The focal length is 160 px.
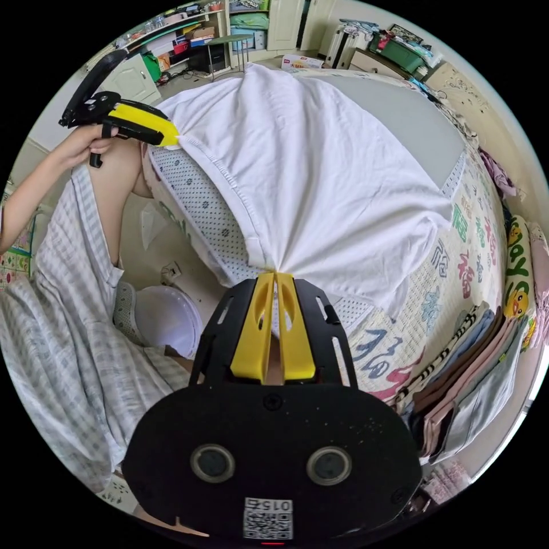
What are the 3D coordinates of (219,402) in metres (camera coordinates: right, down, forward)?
(-0.019, 0.041, 0.044)

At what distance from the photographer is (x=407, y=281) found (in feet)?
0.44

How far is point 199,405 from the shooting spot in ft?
0.14

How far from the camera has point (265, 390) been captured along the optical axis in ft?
0.16

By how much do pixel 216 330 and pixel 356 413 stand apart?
70 millimetres

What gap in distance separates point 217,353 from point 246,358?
0.01 meters

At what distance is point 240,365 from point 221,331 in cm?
2.0

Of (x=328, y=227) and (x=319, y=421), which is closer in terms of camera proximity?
(x=319, y=421)

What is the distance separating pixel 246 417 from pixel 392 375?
0.589 ft

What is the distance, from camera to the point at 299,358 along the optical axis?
6.3 cm

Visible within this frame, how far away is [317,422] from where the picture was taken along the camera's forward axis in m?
0.04

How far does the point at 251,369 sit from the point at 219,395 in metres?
0.02

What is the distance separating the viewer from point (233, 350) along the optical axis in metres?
0.07

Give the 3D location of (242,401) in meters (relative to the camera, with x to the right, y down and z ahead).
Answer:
(-0.011, 0.041, 0.045)

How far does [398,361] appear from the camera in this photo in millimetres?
133

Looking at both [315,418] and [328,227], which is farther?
[328,227]

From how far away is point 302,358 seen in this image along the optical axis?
63mm

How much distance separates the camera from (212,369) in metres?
0.06

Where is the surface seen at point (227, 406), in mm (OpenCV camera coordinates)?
(-16, 42, 43)

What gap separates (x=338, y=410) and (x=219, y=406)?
40 millimetres
